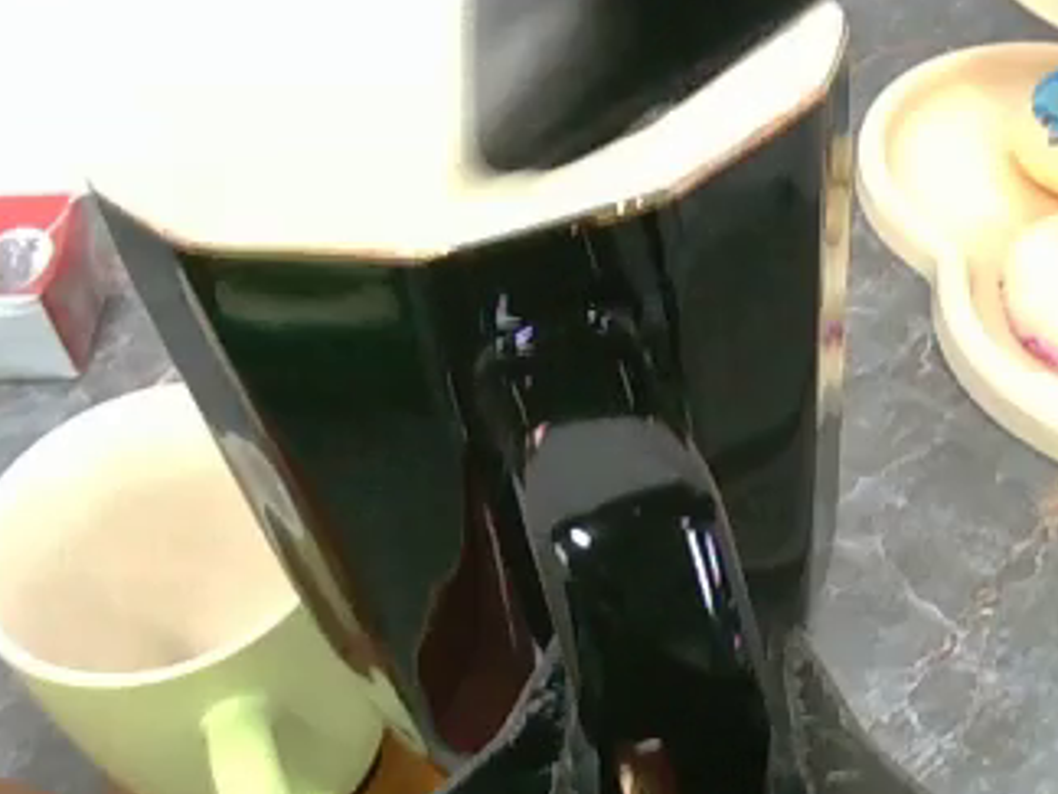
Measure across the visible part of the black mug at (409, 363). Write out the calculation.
Actual size ≈ 7.6 cm
Opposite edges: (149, 308), (832, 454)
Apparent size = √((832 − 149)² + (454 − 308)²) = 698 px
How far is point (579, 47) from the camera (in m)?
0.064
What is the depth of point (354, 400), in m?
0.124
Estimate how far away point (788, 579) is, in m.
0.160
